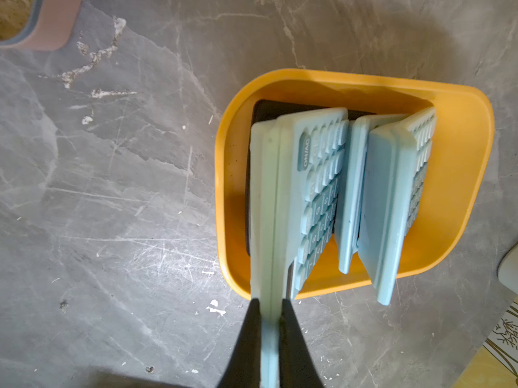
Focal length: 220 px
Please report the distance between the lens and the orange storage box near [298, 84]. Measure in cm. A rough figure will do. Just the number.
14
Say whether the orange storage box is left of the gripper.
no
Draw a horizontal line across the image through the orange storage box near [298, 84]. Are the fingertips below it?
yes
